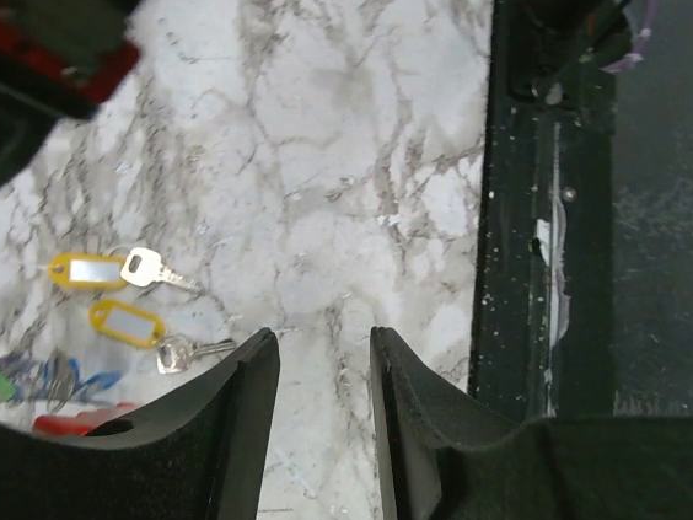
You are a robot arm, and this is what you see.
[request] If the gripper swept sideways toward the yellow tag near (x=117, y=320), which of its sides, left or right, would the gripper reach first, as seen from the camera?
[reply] right
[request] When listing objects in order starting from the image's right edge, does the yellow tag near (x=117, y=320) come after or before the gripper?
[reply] after
